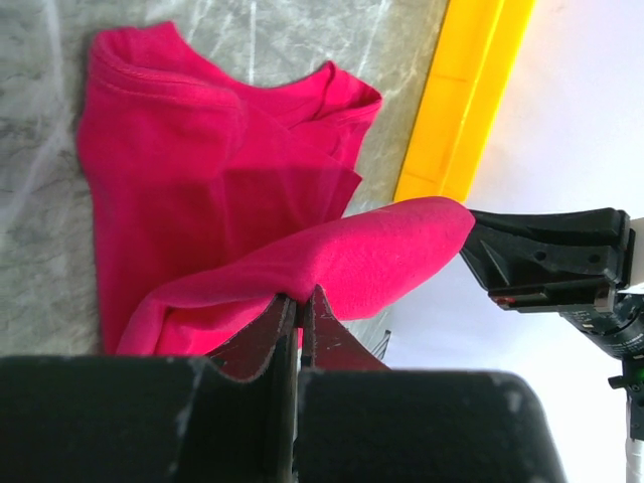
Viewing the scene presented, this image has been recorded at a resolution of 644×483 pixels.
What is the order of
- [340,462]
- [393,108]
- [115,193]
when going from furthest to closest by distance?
[393,108]
[115,193]
[340,462]

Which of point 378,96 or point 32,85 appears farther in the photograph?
point 378,96

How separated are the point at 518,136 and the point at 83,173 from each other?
0.670 m

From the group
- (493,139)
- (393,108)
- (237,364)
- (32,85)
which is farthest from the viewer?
(493,139)

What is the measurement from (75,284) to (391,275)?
0.151 metres

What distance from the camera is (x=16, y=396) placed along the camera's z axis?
1.25 inches

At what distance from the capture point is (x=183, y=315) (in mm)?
175

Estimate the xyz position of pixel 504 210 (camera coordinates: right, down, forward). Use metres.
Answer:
(0.327, -0.059, 0.696)

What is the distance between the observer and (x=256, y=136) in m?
0.243

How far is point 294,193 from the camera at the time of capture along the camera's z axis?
301 mm

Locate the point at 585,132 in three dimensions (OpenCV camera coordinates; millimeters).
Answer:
(411, -174, 606)

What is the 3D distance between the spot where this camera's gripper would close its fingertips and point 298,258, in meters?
0.013

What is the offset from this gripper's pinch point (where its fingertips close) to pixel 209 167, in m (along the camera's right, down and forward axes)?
(-0.052, -0.057, 0.055)

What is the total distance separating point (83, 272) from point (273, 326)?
133 mm

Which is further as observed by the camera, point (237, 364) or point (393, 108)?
point (393, 108)

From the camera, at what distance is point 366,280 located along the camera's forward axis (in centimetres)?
18.3

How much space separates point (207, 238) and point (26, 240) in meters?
0.087

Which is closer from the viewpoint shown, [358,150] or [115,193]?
[115,193]

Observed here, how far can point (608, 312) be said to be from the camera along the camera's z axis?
263mm

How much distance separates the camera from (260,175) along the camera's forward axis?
26.3cm

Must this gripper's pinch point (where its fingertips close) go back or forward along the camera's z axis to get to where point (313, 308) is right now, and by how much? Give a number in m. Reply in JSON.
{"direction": "back", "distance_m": 0.036}

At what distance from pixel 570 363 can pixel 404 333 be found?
312mm

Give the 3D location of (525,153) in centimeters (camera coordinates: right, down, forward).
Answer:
(34.4, -15.2, 65.6)

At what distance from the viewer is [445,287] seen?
0.785 metres

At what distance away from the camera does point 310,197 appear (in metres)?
0.321

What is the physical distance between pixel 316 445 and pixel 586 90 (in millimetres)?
737

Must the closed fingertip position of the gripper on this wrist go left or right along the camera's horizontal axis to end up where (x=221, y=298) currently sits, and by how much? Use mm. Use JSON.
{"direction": "left", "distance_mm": 32}
